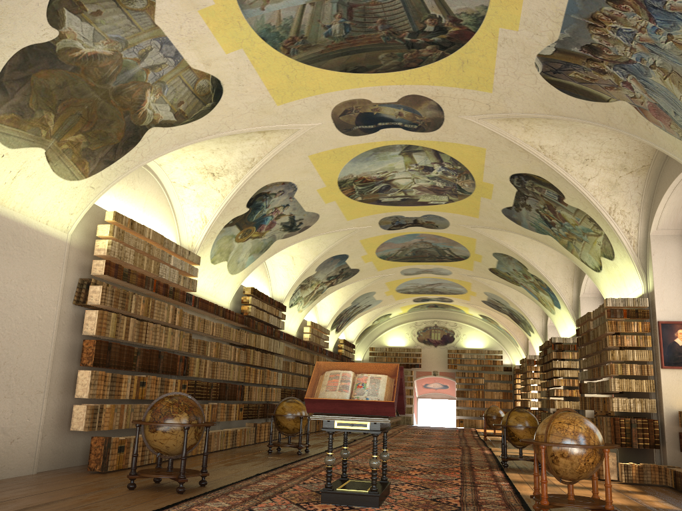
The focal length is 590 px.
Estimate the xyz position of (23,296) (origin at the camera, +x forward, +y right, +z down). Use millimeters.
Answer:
(9680, -5202, 478)

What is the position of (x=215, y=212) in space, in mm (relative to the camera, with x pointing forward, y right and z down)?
(14871, -3162, -1379)

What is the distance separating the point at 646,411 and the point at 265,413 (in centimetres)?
1192

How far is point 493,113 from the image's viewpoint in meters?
11.9

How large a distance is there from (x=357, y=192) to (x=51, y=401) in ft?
32.7

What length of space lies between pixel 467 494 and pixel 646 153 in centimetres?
774

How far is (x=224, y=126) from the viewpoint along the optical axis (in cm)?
1201

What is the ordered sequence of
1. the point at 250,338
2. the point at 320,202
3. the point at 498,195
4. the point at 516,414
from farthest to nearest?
the point at 250,338 → the point at 320,202 → the point at 498,195 → the point at 516,414

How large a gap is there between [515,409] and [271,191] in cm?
828

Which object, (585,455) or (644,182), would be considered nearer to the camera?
(585,455)

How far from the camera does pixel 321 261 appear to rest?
2242 centimetres

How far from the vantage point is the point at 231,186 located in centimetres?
1448

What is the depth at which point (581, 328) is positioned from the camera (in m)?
15.6

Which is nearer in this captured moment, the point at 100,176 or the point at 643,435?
the point at 100,176

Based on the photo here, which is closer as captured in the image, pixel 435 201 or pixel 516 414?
pixel 516 414

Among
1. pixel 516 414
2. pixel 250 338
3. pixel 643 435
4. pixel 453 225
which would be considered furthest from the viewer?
pixel 453 225

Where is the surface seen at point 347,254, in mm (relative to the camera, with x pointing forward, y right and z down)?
(23087, 273, -501)

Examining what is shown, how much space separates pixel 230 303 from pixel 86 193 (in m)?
8.39

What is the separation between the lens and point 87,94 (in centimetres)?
941

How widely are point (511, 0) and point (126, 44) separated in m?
5.78

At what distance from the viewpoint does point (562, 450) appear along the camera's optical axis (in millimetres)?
7714

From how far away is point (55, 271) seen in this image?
10452mm

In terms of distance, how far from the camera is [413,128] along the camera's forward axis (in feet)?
43.9
